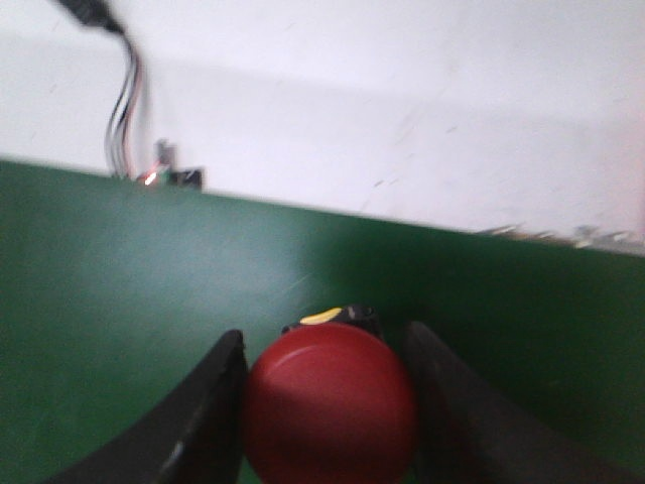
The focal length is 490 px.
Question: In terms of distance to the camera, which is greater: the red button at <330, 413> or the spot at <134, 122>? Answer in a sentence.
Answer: Of the red button at <330, 413> and the spot at <134, 122>, the one farther from the camera is the spot at <134, 122>.

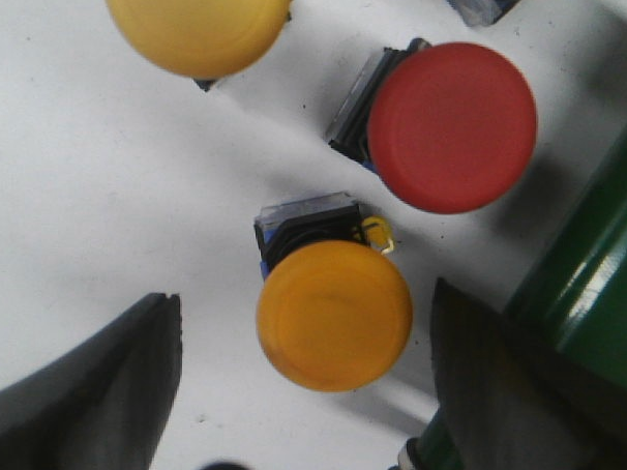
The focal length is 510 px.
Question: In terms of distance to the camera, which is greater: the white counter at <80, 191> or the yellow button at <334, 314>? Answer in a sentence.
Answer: Of the white counter at <80, 191> and the yellow button at <334, 314>, the one farther from the camera is the white counter.

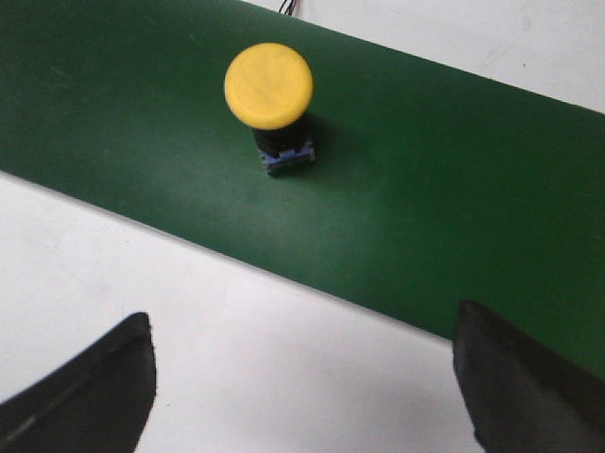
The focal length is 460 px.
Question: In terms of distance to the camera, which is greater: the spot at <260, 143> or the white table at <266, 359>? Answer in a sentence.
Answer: Of the spot at <260, 143> and the white table at <266, 359>, the one farther from the camera is the white table at <266, 359>.

